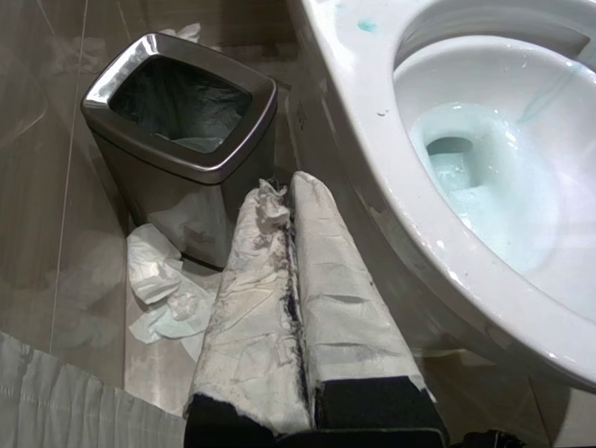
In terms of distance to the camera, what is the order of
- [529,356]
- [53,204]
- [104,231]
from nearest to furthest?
[529,356] → [53,204] → [104,231]

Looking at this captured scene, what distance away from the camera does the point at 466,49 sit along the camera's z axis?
630 millimetres

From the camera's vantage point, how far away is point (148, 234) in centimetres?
86.2

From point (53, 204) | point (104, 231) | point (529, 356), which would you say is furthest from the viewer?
point (104, 231)

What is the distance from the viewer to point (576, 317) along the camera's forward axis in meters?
0.39

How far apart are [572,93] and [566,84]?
0.048ft

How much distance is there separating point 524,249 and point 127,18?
3.120ft

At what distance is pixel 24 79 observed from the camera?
0.49 meters

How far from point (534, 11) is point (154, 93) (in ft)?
1.73

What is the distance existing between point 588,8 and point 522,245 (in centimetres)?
27.9

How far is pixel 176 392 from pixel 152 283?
18.6 cm

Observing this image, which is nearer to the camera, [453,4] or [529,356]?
[529,356]

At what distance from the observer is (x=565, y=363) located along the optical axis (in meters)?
0.37

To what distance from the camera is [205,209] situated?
684mm

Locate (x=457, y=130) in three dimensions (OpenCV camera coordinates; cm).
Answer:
(21.9, -13.1, 70.2)

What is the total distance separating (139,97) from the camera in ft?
2.38

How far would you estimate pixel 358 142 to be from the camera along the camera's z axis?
18.33 inches

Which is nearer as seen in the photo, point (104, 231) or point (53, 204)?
point (53, 204)

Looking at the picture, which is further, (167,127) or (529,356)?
(167,127)

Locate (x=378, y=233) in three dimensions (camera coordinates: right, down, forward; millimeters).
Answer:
(75, 8, 471)

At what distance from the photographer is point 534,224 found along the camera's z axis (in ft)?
2.08

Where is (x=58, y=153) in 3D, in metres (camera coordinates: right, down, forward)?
(-0.297, -0.087, 0.569)

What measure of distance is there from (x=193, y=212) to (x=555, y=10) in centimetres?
52.1
